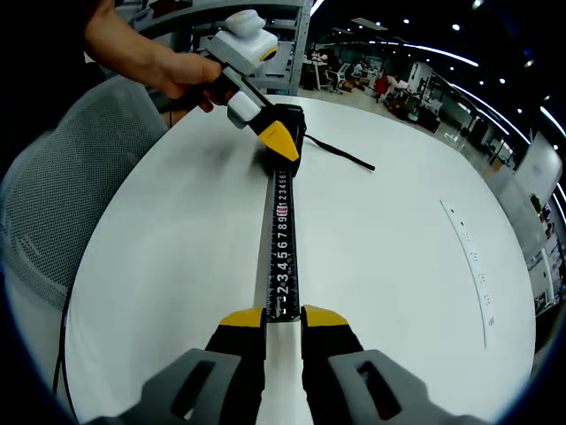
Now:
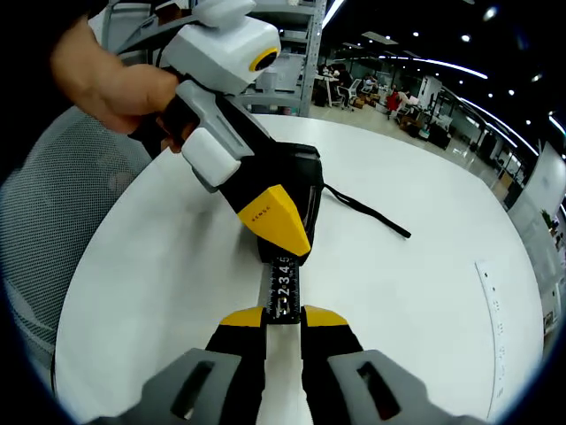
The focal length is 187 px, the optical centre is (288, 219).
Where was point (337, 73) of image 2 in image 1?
[325, 56]
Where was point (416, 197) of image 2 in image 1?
[384, 151]
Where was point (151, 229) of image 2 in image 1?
[182, 166]
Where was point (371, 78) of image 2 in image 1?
[361, 63]
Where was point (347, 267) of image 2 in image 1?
[324, 181]
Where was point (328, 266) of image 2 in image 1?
[311, 179]
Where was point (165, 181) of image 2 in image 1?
[187, 139]
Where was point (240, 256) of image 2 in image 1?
[249, 177]
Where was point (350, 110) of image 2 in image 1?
[339, 93]
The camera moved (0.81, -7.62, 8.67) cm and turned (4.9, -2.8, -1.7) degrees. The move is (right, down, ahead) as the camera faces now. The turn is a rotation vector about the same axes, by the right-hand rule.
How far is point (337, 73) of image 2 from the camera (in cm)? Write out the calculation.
In image 1: (325, 56)
Lens distortion: too large to triangulate
Depth ≈ 329.6 cm
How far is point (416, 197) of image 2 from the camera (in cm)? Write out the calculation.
In image 1: (384, 151)
Lens distortion: too large to triangulate
Depth ≈ 27.4 cm
